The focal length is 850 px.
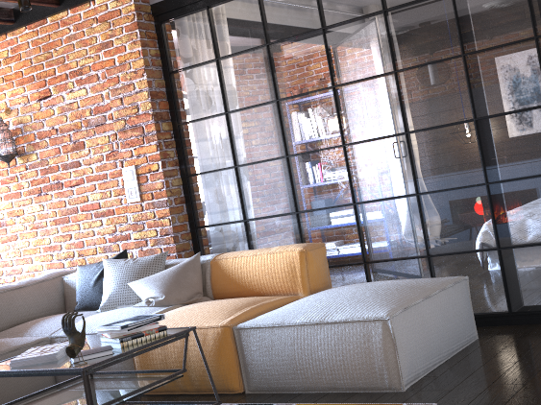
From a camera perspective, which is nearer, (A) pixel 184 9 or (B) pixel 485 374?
(B) pixel 485 374

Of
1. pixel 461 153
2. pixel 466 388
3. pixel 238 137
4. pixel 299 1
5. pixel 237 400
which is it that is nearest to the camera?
pixel 466 388

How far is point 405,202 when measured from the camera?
5191 millimetres

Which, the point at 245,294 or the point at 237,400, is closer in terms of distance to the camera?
the point at 237,400

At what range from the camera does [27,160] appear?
666 centimetres

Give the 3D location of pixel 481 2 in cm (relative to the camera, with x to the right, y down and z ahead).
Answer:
(119, -113, 480)

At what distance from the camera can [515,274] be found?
4877mm

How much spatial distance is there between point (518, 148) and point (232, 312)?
1.83 metres

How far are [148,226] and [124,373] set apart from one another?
1.89 meters

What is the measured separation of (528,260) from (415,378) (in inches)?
48.4

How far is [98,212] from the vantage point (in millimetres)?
6301

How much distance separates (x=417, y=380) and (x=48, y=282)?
9.95 ft

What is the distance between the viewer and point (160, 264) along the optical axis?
550cm

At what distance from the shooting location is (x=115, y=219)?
6.21 m

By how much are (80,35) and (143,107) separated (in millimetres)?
805

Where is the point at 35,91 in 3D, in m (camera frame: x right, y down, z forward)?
(-1.83, -0.86, 6.54)

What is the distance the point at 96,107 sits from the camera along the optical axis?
620 centimetres

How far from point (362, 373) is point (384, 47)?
6.94ft

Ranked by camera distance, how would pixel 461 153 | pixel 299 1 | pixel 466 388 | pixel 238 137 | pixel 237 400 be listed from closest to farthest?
pixel 466 388 → pixel 237 400 → pixel 461 153 → pixel 299 1 → pixel 238 137

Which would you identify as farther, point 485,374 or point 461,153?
point 461,153

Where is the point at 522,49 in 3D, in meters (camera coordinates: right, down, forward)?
(1.39, -0.85, 4.71)

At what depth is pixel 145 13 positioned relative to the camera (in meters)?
6.00

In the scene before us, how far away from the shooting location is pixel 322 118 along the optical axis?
214 inches
